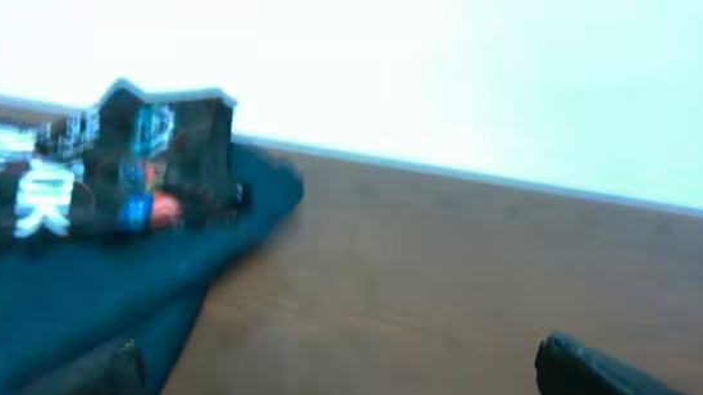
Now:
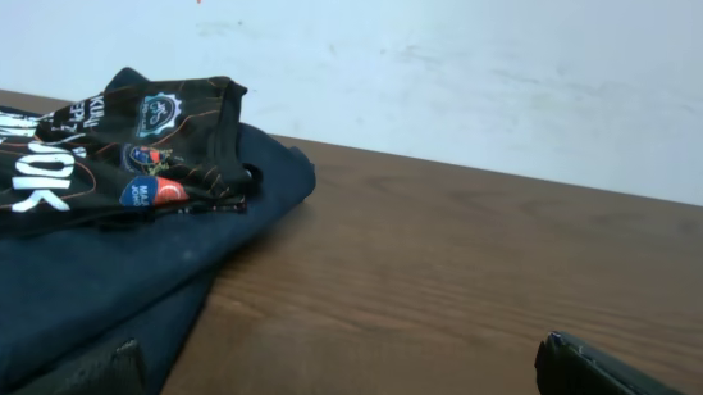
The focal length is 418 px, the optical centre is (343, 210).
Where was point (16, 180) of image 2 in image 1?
[19, 197]
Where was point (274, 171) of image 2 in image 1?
[264, 183]
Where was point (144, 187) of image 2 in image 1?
[140, 203]
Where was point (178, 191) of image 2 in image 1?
[173, 206]
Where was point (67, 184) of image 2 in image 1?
[68, 200]
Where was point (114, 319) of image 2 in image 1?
[115, 328]
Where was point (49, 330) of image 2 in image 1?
[56, 340]
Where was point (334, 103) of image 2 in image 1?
[323, 110]
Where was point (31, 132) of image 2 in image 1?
[30, 148]
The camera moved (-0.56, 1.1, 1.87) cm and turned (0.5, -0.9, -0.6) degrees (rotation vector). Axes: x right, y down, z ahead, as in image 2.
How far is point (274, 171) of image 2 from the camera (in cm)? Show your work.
Match in image 1: (264, 183)
Lens distortion: small
With the camera's turn undone = (264, 183) rotated by (-0.5, 0.9, 0.6) degrees = (271, 186)
Shift in y = 186 - 171 = 15 px
Pixels from centre = 186 - 210 = -24 px
Depth = (focal length * move down - pixels from centre * move ahead) / shift = (418 * 1.1 - (-24) * 1.87) / 15 = (459.8 - (-44.88)) / 15 = 504.68 / 15 = 33.6 cm
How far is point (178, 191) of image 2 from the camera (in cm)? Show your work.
Match in image 1: (173, 206)
Lens distortion: small
With the camera's turn undone = (173, 206) rotated by (-0.5, 0.9, 0.6) degrees = (181, 208)
Shift in y = 208 - 191 = 17 px
Pixels from centre = 208 - 210 = -2 px
Depth = (focal length * move down - pixels from centre * move ahead) / shift = (418 * 1.1 - (-2) * 1.87) / 17 = (459.8 - (-3.74)) / 17 = 463.54 / 17 = 27.3 cm
